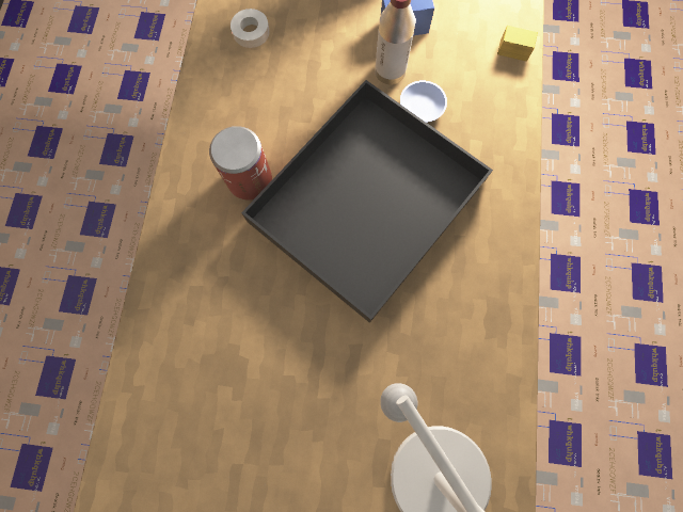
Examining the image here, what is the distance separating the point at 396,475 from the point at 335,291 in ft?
0.872

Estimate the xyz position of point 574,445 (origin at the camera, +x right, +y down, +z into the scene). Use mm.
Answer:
(702, 570, 1400)

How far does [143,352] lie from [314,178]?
0.376 meters

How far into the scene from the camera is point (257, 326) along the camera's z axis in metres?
0.704

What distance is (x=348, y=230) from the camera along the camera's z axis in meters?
0.738

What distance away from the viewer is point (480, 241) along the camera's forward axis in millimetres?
734

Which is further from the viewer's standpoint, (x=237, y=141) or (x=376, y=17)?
(x=376, y=17)

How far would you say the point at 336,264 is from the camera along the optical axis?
724 mm

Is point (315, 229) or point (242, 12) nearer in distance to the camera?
point (315, 229)

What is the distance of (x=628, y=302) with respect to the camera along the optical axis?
1506mm

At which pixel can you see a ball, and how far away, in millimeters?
[392, 398], 483 millimeters

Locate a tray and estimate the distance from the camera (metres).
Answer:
[366, 198], 0.751 metres

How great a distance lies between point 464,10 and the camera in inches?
33.25

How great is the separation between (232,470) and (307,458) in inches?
4.23

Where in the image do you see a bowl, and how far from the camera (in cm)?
[424, 99], 79.4 cm

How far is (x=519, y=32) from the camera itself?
79.0 centimetres

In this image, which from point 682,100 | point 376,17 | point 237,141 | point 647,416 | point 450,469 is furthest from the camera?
point 682,100

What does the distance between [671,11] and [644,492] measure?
1.731 m

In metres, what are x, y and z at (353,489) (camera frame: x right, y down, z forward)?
(0.017, 0.324, 0.646)

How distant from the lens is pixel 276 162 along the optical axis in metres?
0.772
